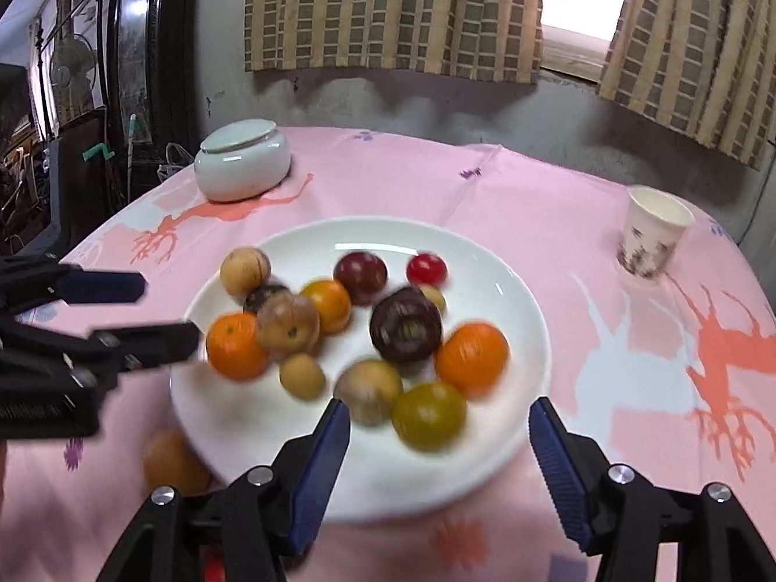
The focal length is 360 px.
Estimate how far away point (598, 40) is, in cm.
65.8
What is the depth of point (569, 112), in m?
0.795
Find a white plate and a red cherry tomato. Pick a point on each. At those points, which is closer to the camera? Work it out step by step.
White plate: pixel (238, 426), depth ≈ 18.6 cm
Red cherry tomato: pixel (425, 269), depth ≈ 27.5 cm
Comparison: 18.6 < 27.5
Closer to the camera: white plate
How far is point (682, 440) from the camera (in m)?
0.200
